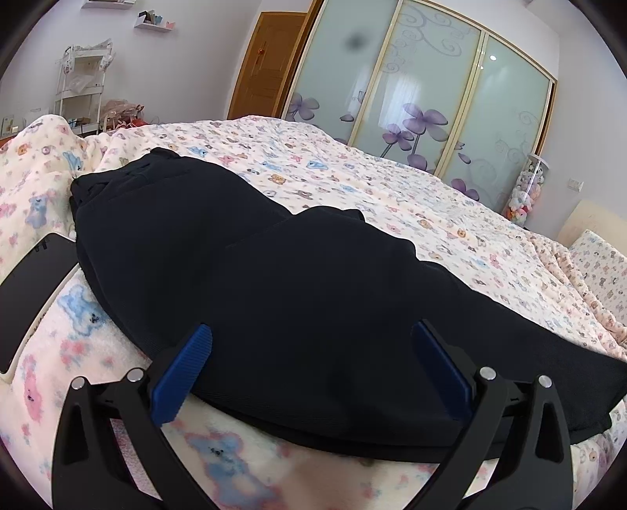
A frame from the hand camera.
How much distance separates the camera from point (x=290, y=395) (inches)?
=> 4 inches.
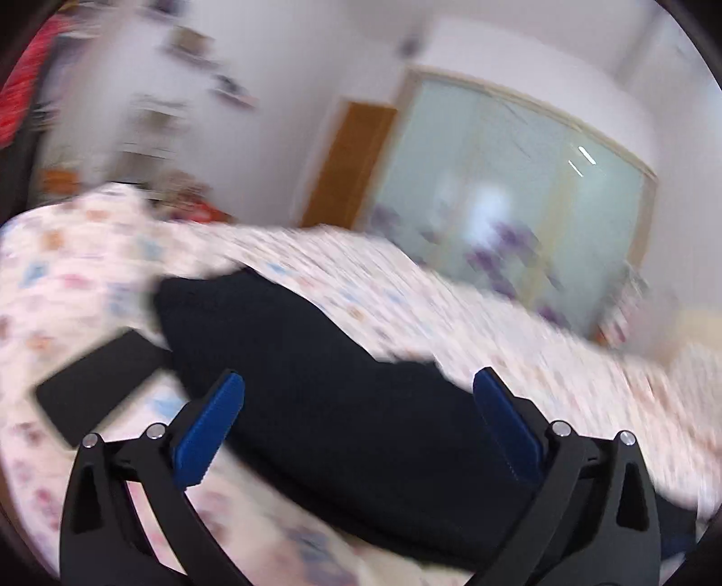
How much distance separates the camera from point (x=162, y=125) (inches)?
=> 48 inches.
